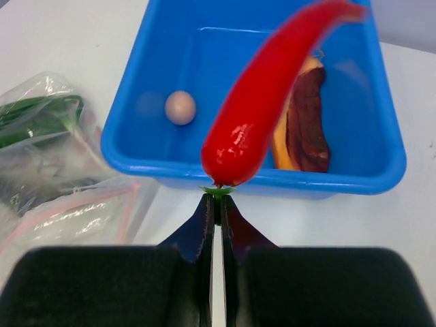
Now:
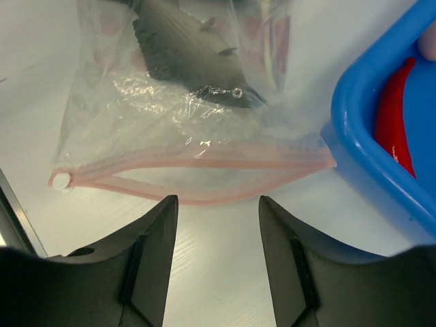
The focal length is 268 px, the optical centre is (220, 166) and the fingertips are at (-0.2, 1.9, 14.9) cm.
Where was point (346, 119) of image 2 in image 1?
[114, 159]
